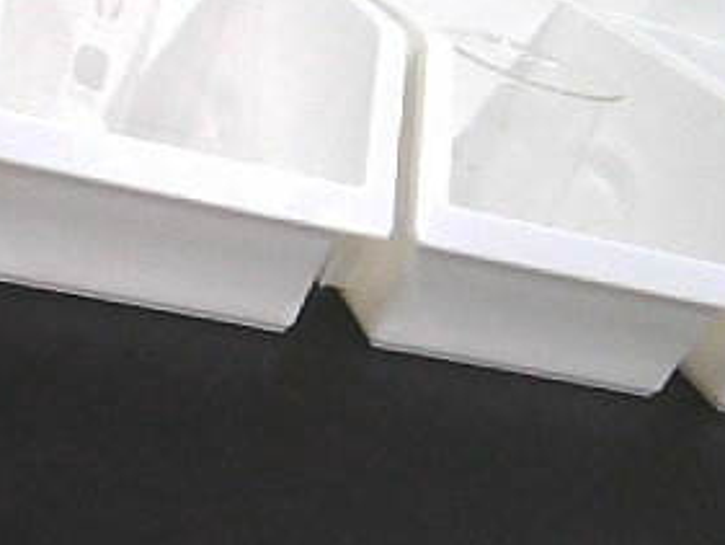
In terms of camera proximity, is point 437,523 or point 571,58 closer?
point 437,523

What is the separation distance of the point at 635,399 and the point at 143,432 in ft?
0.77

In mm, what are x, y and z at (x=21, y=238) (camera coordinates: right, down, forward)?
(-114, -12, 421)

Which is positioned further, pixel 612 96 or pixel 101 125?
pixel 101 125

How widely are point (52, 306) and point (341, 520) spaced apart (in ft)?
0.42

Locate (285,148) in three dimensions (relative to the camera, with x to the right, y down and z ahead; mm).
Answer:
(-30, -48, 502)

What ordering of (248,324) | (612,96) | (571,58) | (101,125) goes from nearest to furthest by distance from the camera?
(248,324)
(612,96)
(101,125)
(571,58)

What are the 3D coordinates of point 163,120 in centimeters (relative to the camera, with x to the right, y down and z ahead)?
(-9.2, -7.2, 59.3)

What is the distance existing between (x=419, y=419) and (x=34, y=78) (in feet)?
0.74

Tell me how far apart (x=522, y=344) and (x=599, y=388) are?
4.6 centimetres

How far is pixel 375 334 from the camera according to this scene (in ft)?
1.61

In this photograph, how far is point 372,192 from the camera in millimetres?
443

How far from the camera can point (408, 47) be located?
1.581ft

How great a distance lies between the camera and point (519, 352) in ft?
1.68

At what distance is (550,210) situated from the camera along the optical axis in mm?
544

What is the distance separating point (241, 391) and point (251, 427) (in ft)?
0.07

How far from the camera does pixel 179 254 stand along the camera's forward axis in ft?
1.44

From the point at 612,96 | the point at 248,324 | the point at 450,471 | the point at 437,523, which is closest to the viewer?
the point at 437,523

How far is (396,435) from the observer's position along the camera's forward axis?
0.44 m

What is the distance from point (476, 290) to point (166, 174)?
5.27 inches

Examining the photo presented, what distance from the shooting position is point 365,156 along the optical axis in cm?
44.7

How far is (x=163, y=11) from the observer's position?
58.5 cm

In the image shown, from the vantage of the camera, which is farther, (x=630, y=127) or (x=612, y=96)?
(x=630, y=127)
